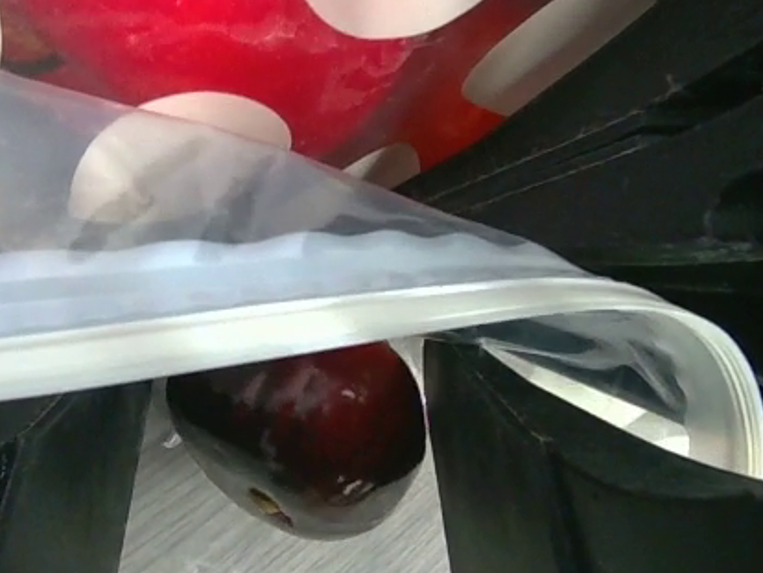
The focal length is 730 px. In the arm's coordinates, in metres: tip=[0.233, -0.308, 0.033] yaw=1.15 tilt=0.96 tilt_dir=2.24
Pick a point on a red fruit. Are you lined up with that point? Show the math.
Red fruit: pixel (308, 439)
Spot straight below the gripper: (284, 336)
Error right in the picture ≈ -0.019 m (as if seen from straight overhead; perspective puts the point's pixel right of the landing spot)
Error up in the picture ≈ -0.009 m
Picture right, in the arm's axes = (cos(yaw), sin(yaw)) = (cos(1.15), sin(1.15)) = (0.408, 0.913)
Picture up, in the arm's axes = (-sin(yaw), cos(yaw)) = (-0.913, 0.408)
Move = error right × picture right + error up × picture up = -0.019 × (0.408, 0.913) + (-0.009) × (-0.913, 0.408) = (0.000, -0.021) m
Target = tip + move = (0.233, -0.308) + (0.000, -0.021) = (0.233, -0.329) m
Distance to move = √(0.000² + (-0.021)²) = 0.021 m
Lined up (within 0.02 m)? 0.021 ≥ 0.02, so no
